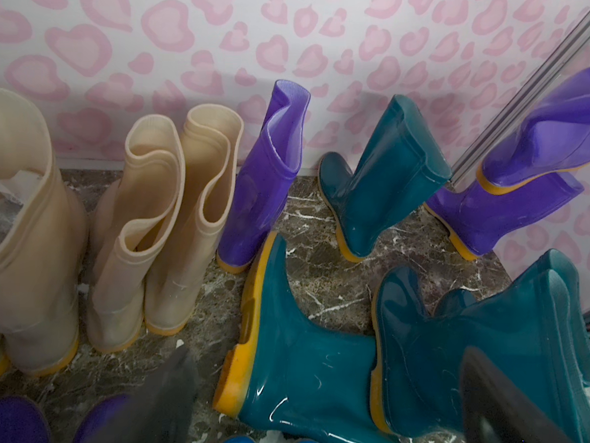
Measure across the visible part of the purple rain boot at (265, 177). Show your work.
Physical size ≈ 28.5 cm
Opposite edges: (228, 271), (302, 87)
Apparent size = √((302 - 228)² + (271 - 87)²) = 198 px
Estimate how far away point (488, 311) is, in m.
0.41
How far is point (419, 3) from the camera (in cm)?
57.3
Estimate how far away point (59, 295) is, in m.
0.29
